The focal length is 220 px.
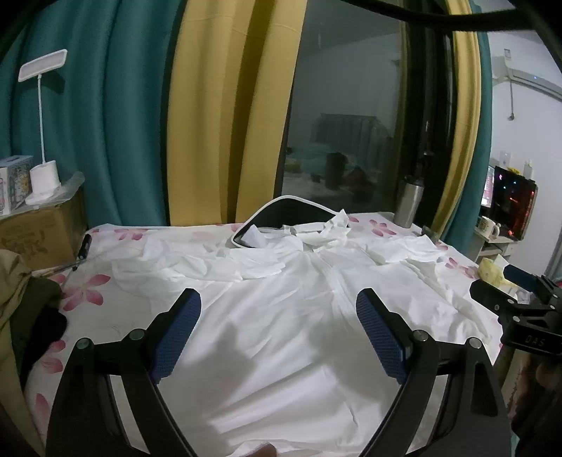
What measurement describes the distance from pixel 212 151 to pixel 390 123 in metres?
1.00

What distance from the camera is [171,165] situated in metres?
0.40

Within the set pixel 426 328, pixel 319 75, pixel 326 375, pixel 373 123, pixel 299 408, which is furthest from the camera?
pixel 373 123

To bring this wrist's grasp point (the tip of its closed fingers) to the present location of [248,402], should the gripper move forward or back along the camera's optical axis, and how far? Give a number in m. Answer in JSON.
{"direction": "forward", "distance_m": 0.031}

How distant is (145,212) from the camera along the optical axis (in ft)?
1.42

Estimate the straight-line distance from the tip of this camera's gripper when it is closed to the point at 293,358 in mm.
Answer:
143

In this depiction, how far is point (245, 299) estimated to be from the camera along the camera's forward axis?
300 millimetres

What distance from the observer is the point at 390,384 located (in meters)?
0.18

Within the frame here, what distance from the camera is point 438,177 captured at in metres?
0.83

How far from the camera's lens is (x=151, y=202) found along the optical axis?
427 mm

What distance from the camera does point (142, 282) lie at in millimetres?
288

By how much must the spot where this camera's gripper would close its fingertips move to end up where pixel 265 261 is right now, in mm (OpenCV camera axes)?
(-23, 19, 246)

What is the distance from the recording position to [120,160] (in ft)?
1.14

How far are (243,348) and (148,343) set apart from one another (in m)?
0.19

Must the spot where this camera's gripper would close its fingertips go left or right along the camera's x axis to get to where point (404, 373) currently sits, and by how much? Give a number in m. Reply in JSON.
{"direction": "right", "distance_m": 0.043}

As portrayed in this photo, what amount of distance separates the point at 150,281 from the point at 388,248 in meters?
0.48

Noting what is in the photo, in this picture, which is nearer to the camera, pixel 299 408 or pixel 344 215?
pixel 299 408

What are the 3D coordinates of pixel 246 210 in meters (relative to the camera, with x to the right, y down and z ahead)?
(-0.081, -0.051, 0.523)

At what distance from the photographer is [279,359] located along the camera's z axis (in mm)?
216

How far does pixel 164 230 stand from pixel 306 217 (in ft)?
1.08

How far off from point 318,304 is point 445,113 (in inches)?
43.53

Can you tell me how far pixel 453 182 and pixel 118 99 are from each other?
121.7cm

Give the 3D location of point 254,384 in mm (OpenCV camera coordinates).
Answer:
(-26, 159, 183)

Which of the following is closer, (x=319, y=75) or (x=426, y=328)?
(x=426, y=328)

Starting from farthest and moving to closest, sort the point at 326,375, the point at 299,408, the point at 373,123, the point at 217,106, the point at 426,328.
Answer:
1. the point at 373,123
2. the point at 217,106
3. the point at 426,328
4. the point at 326,375
5. the point at 299,408

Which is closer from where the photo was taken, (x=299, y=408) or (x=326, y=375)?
(x=299, y=408)

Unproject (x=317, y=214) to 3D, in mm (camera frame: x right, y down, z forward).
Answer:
(87, -38, 486)
